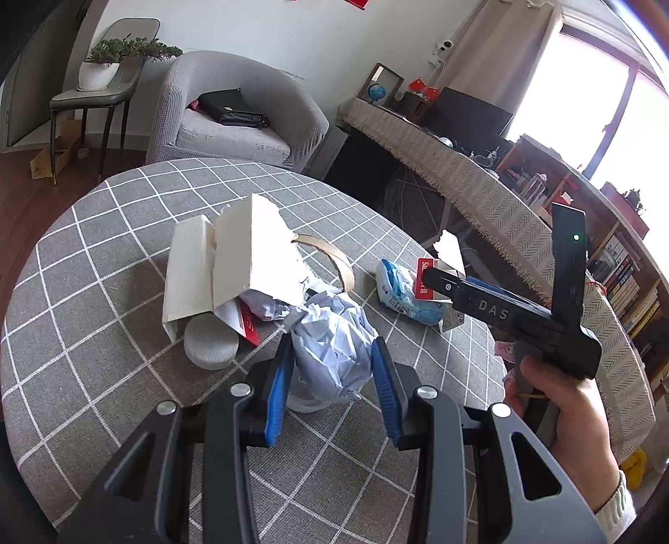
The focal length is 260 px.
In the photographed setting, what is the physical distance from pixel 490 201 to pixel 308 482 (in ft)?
2.957

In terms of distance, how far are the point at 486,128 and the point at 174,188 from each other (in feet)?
4.872

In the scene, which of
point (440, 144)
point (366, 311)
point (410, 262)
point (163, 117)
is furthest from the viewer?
point (440, 144)

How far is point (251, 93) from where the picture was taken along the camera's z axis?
1.030 m

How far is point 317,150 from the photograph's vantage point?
5.117ft

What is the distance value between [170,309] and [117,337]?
0.142 ft

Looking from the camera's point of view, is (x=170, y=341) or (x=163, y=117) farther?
(x=163, y=117)

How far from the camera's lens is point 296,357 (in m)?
0.100

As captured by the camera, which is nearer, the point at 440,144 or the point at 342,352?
the point at 342,352

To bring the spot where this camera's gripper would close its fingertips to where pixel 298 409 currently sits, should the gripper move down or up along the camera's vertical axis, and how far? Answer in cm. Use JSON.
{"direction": "down", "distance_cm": 3.5}

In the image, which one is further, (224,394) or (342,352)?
(342,352)

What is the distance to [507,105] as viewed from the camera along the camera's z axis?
3.071 ft

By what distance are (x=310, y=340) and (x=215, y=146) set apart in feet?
3.100

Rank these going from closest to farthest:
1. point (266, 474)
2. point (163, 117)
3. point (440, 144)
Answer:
point (266, 474)
point (163, 117)
point (440, 144)

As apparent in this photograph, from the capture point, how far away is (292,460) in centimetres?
10.4

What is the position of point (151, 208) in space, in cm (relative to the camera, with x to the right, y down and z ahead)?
(-15.1, -5.7, 17.0)

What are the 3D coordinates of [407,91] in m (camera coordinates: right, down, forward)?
(0.507, -1.250, 1.349)

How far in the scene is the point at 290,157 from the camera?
100.7 centimetres

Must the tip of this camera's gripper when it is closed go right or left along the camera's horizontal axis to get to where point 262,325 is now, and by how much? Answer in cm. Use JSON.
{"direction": "left", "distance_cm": 4.3}

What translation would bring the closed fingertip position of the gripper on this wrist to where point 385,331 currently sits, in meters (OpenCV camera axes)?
(0.045, 0.010, 0.077)

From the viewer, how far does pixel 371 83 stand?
4.249ft

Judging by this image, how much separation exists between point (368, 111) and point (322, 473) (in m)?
1.571

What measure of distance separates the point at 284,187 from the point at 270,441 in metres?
0.295

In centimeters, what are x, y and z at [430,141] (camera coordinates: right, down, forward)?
(41.7, -57.5, 92.1)

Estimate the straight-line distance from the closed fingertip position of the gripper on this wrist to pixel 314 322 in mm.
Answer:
28

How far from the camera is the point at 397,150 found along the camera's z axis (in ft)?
3.525

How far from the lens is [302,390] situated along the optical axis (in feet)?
0.360
